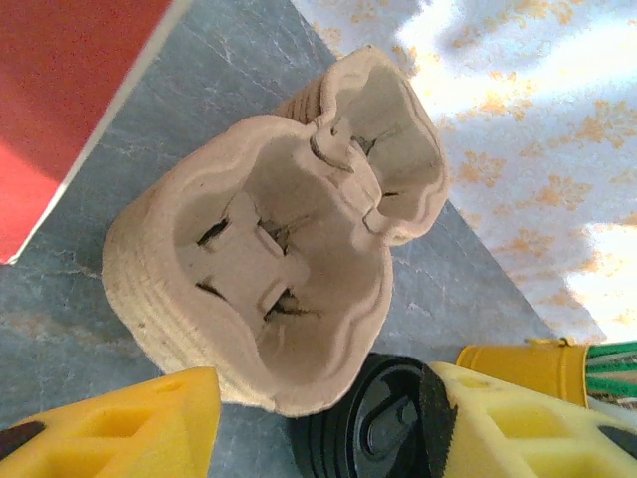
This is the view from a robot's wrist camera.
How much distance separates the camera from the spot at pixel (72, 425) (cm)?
6.5 centimeters from the camera.

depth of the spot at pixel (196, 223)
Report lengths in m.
Depth: 0.154 meters.

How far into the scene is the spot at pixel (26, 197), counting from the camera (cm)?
Close to 9.7 centimeters.

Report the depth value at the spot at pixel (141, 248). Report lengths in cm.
Somewhere near 12.3 centimeters.

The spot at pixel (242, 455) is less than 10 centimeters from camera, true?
no

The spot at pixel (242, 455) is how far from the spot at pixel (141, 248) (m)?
Around 0.162 meters, point to point.

